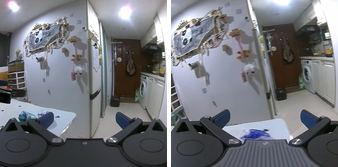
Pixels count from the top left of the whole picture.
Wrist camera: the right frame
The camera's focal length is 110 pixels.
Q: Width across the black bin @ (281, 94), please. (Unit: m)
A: 0.266 metres
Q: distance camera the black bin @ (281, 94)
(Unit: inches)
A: 98.6 inches
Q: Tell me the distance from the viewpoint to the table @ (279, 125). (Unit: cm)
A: 47.6 centimetres
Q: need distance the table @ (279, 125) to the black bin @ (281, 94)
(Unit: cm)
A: 205.4 centimetres
